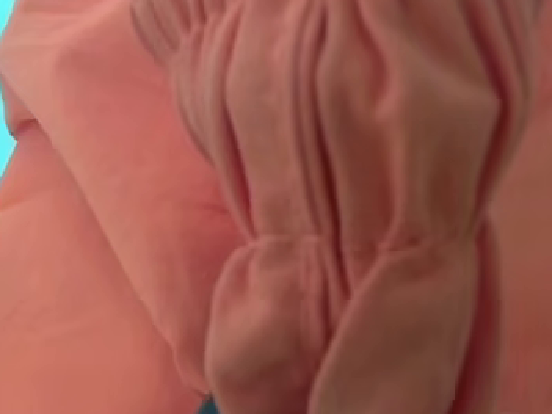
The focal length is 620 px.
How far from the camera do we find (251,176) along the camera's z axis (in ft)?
0.197

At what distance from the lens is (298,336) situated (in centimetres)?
5.6

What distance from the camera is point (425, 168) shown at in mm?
58

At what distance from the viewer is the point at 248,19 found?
61 millimetres

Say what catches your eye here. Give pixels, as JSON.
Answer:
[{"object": "waistband", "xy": [370, 292]}]

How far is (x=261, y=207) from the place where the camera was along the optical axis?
0.196 ft

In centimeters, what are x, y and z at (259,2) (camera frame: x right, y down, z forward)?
(-0.2, -1.9, 6.1)

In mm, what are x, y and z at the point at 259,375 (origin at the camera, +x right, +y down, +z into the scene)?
(-2, 16, 56)

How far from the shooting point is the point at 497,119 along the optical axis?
0.204ft

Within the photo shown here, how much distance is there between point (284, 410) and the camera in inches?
2.19

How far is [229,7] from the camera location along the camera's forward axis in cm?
6.3
